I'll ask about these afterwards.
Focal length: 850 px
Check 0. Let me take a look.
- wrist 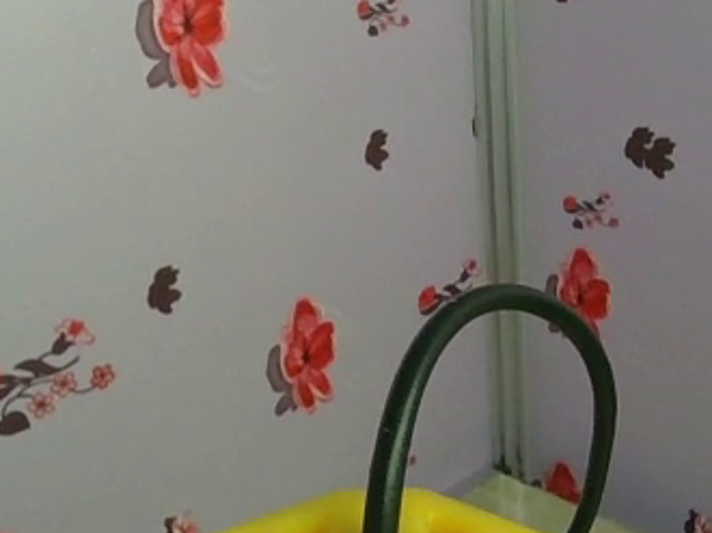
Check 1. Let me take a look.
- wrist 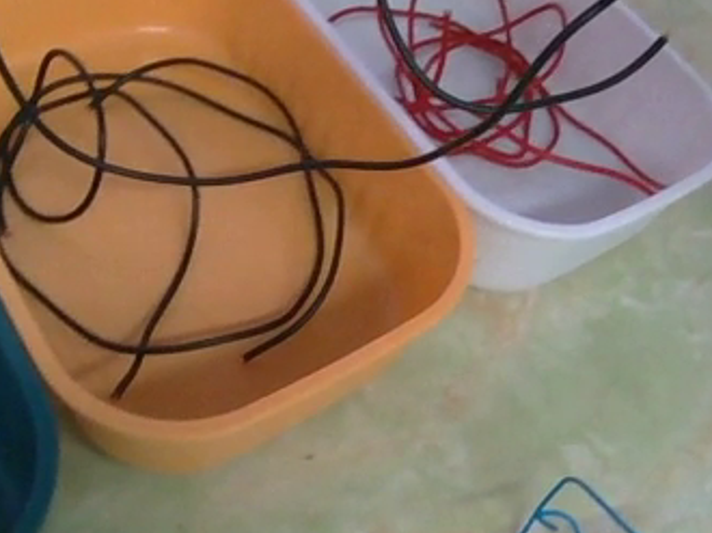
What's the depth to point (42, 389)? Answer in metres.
0.252 metres
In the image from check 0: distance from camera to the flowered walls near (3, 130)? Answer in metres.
0.630 metres
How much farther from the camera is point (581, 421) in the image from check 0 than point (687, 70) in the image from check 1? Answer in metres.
0.593 metres
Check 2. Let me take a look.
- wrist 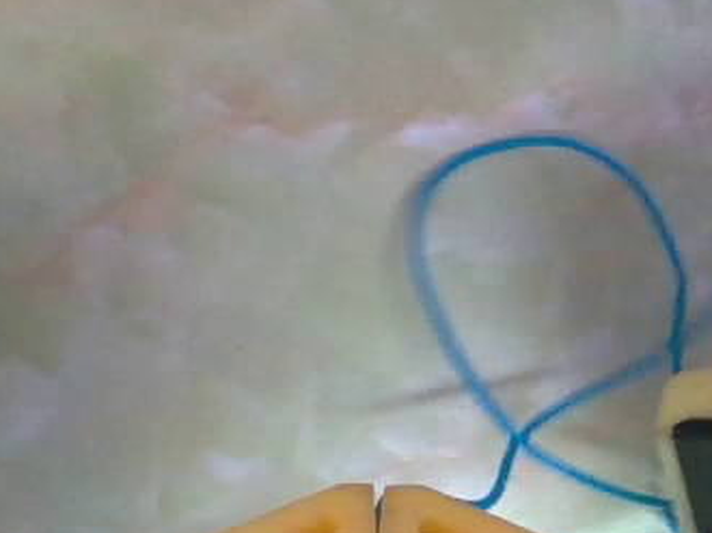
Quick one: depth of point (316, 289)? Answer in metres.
0.160 metres
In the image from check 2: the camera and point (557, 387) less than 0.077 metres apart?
No
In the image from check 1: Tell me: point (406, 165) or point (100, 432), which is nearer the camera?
Point (100, 432)
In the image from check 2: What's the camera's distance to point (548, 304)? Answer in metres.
0.170 metres
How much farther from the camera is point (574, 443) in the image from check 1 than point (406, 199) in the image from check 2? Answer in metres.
0.187 metres
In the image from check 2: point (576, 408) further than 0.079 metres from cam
Yes
